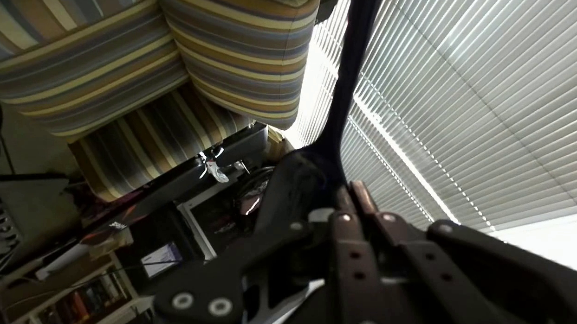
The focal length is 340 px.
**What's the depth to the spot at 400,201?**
The depth is 1.76 m.

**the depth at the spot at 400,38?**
Roughly 1.14 m.

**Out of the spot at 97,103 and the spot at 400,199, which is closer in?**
The closer one is the spot at 97,103.

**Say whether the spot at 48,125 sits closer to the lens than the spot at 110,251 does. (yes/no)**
Yes

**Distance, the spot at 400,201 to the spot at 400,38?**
Around 0.90 m.

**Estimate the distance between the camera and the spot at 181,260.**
2.53 m from the camera.

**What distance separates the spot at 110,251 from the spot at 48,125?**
approx 1.75 m

